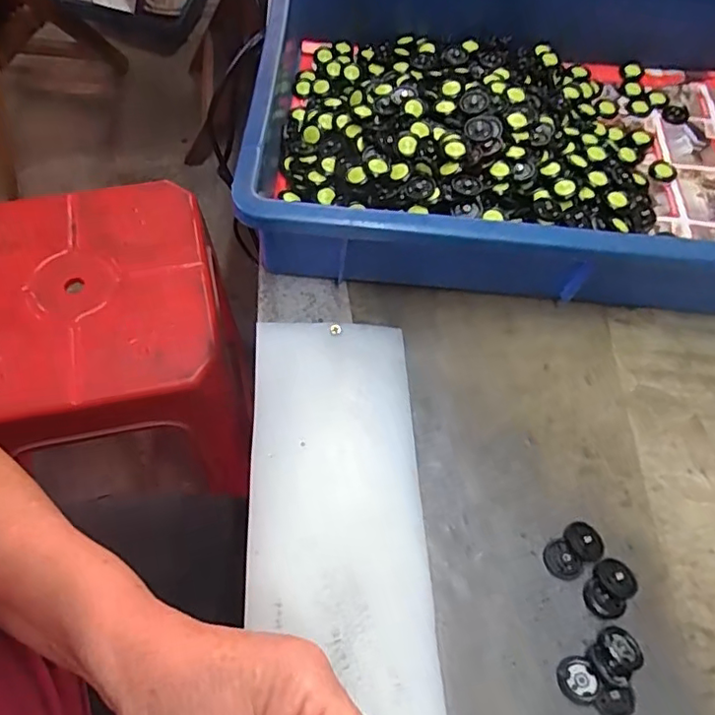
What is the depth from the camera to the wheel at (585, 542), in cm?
31.1
